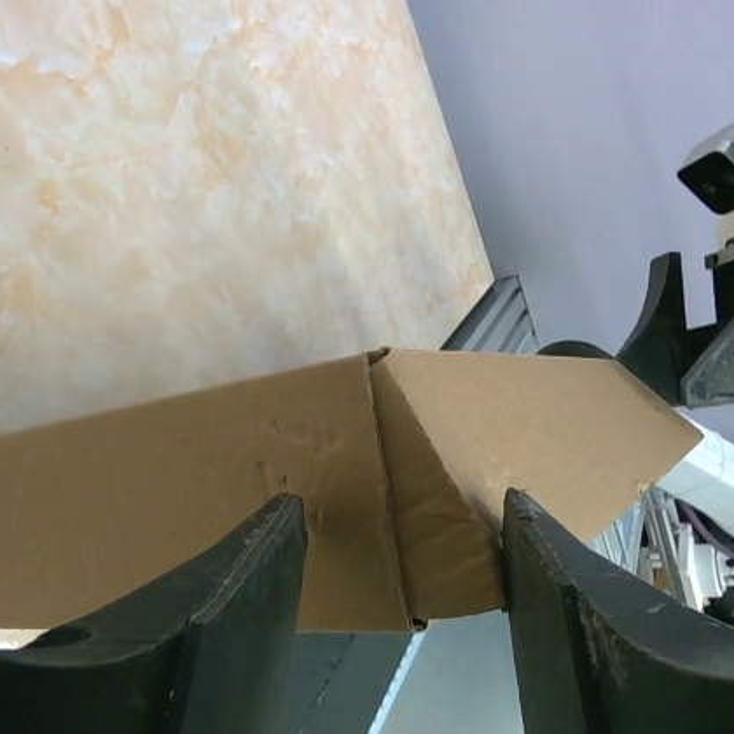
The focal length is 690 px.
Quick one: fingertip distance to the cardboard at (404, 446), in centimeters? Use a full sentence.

The gap between the jaw tips and the cardboard at (404, 446) is about 1.6 cm.

